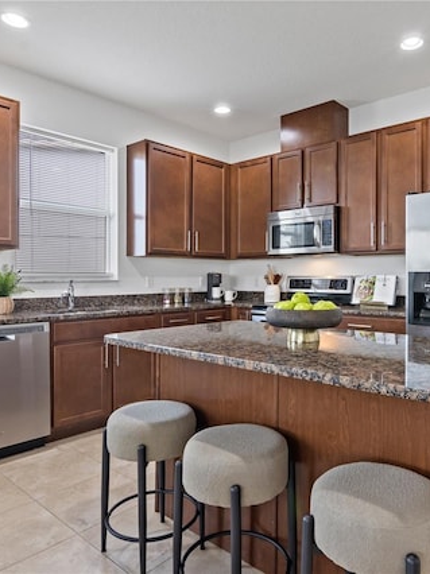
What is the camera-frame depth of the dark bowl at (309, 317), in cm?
173.8
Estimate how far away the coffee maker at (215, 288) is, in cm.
504.7
